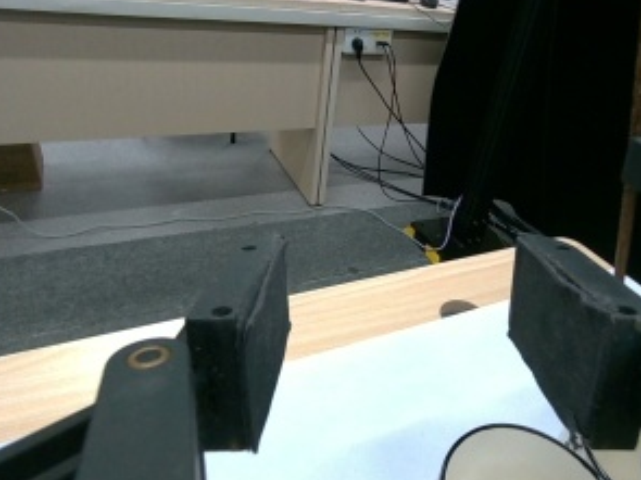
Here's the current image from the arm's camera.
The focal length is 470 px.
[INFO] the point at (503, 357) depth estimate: 40.8cm
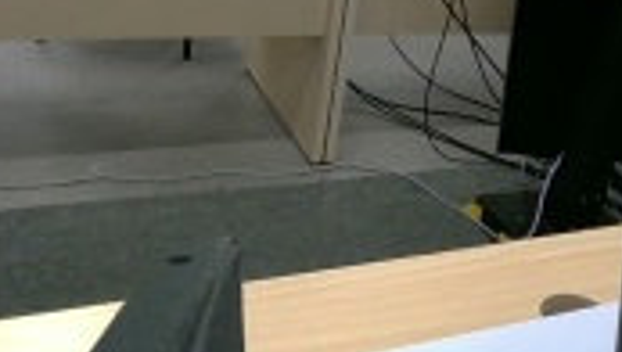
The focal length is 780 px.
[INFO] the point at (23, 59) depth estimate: 224.0cm
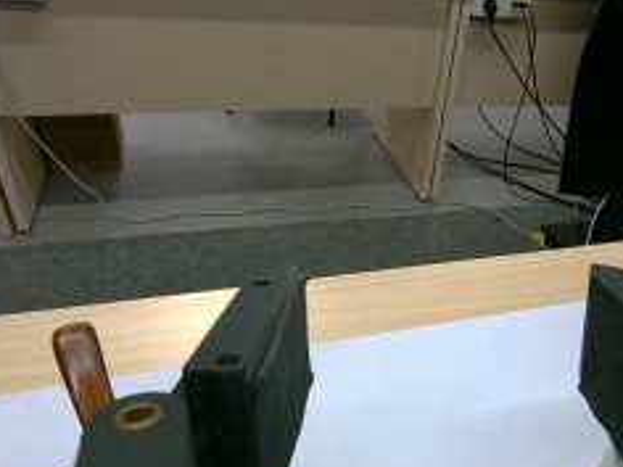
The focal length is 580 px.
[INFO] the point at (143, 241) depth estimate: 166.1cm
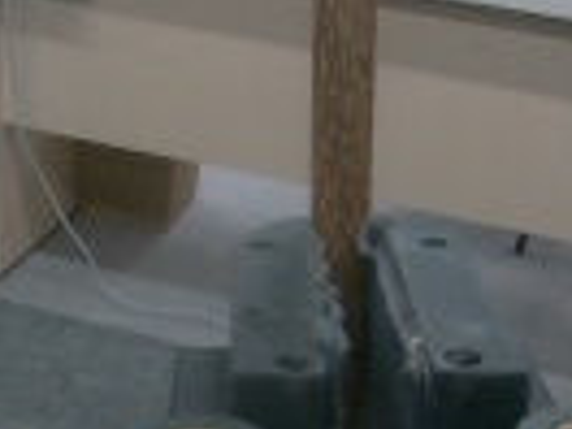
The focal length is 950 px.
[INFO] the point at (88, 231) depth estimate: 209.6cm
